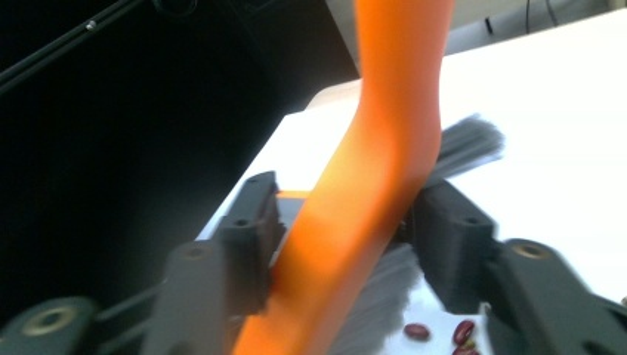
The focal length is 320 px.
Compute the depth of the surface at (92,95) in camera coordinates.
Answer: 36.8 inches.
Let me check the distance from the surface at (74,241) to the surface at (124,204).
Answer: 6.2 inches.
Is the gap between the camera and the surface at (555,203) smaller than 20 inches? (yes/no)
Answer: Yes.
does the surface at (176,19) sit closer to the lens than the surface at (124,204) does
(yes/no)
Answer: No.
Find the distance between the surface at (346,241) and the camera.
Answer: 3.1 inches.
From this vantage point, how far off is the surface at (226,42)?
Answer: 52.7 inches.
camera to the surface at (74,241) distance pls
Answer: 34.1 inches.
